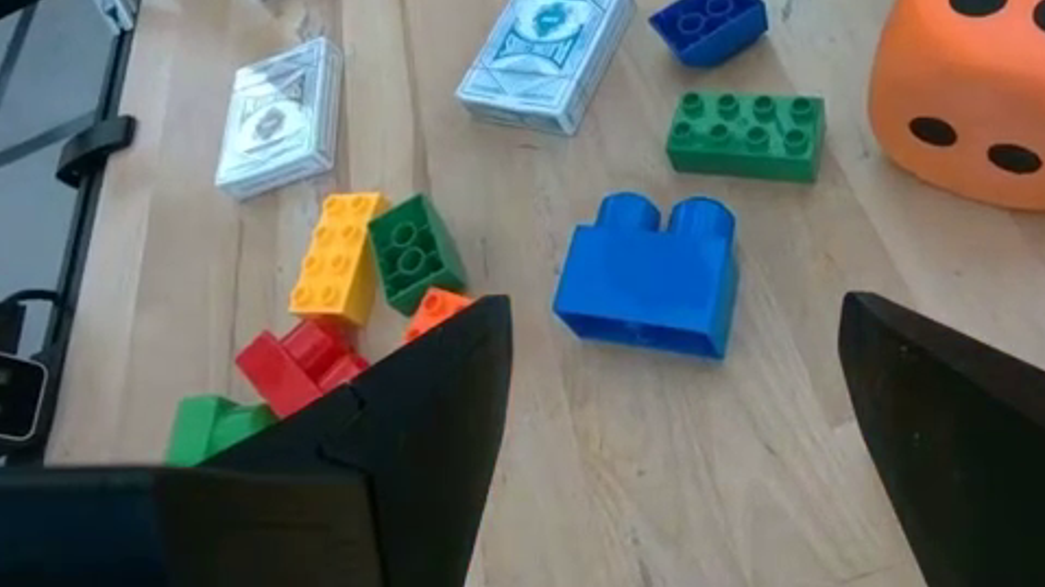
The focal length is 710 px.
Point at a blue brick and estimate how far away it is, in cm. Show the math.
Location: (649, 282)
Edges: (568, 255), (736, 282)
Apparent size = √((736 - 568)² + (282 - 255)²) = 170 px
Actual size ≈ 6.6 cm
Depth = focal length · actual size / apparent size = 710 · 6.6 / 170 = 27.6 cm
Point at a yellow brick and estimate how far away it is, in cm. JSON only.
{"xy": [337, 284], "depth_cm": 32.7}
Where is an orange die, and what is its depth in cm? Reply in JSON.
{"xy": [1041, 1], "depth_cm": 21.7}
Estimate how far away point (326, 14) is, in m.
0.47
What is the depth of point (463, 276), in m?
0.33
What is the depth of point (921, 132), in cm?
25.4
